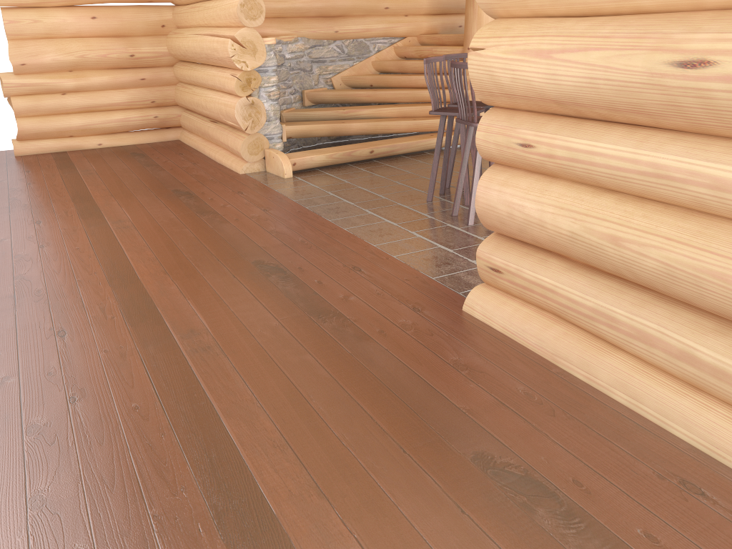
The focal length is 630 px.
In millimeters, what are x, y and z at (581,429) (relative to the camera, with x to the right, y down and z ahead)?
(911, 654, 2681)

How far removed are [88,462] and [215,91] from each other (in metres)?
6.50

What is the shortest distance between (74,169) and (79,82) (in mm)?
1785

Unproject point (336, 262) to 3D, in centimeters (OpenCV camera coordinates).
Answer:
(-22, -9, 465)

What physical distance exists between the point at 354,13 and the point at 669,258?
24.4ft

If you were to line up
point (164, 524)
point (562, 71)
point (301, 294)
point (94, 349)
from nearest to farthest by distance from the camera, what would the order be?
1. point (164, 524)
2. point (562, 71)
3. point (94, 349)
4. point (301, 294)

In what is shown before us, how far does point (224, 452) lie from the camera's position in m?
2.61

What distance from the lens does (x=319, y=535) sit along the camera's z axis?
2.16 m

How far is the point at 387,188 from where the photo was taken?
22.0 ft

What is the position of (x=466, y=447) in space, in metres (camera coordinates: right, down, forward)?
(0.41, 0.71, 2.59)

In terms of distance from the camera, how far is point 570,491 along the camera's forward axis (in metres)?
2.33

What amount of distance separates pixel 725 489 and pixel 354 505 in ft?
4.45

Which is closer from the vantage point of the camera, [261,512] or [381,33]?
[261,512]

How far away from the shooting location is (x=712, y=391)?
8.37 feet

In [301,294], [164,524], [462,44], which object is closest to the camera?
[164,524]

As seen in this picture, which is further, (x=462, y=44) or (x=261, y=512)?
(x=462, y=44)

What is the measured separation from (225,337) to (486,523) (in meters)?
1.90

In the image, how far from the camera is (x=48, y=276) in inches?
179

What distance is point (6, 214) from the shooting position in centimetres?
616

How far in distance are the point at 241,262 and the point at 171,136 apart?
6.07 m

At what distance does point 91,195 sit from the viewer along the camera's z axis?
22.2ft

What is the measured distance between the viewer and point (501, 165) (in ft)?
11.6

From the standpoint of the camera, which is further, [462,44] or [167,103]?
[167,103]
